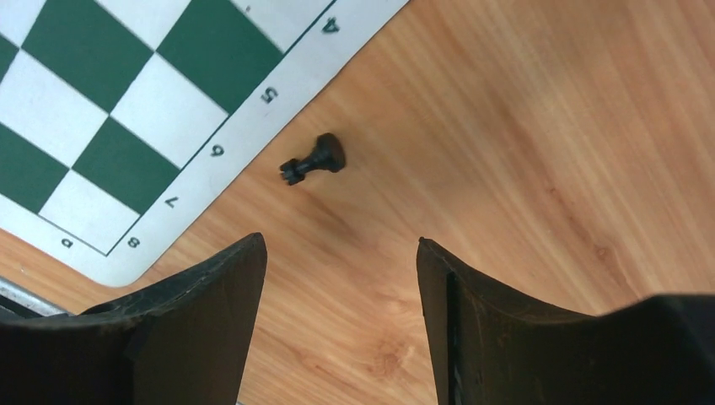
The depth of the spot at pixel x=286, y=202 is 0.179 m.
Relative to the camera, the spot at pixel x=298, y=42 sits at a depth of 0.141 m.
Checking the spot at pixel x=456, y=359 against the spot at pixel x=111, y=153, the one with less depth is the spot at pixel x=456, y=359.
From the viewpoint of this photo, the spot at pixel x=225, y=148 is 0.163 m away.
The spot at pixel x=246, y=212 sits 0.182 m from the camera.
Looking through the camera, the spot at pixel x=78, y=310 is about 0.217 m away.
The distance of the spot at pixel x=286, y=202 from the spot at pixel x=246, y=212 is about 0.021 m.
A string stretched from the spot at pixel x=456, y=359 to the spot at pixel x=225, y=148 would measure 0.128 m.
